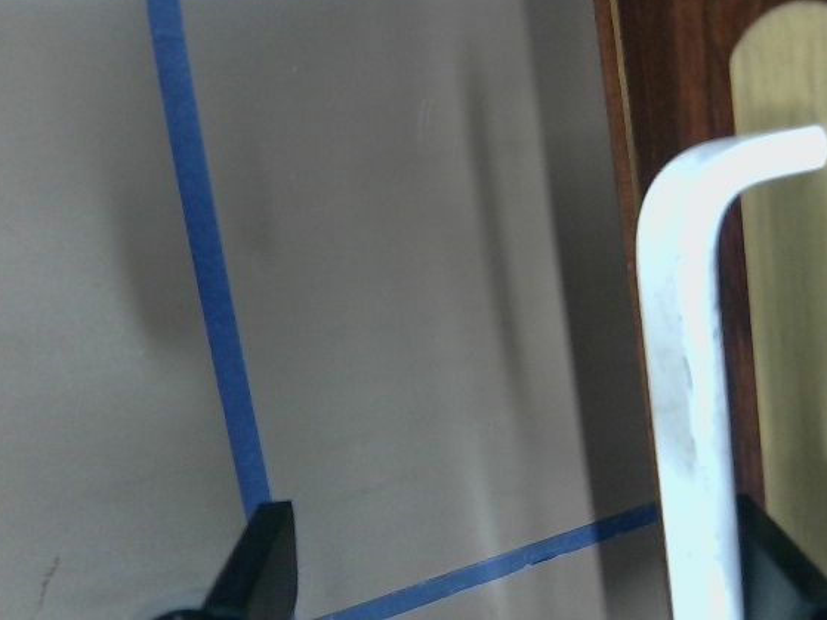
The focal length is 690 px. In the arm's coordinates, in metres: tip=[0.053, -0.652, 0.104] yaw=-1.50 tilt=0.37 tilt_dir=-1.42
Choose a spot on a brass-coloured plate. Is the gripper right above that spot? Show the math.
Brass-coloured plate: at (804, 65)
Going straight down, the gripper lands at: (378, 398)
Gap right in the image ≈ 0.059 m
Gap up in the image ≈ 0.100 m
Image right, in the arm's axes = (cos(yaw), sin(yaw)) = (cos(-1.50), sin(-1.50)) = (0.071, -0.997)
Image up, in the arm's axes = (-sin(yaw), cos(yaw)) = (0.997, 0.071)
Move = gap right * image right + gap up * image up = 0.059 * (0.071, -0.997) + 0.100 * (0.997, 0.071) = (0.104, -0.052) m
Goal = tip + move = (0.053, -0.652) + (0.104, -0.052) = (0.157, -0.704) m
Length of the move = sqrt(0.104^2 + (-0.052)^2) = 0.116 m
Lined up (within 0.02 m)? 0.116 >= 0.02, so no
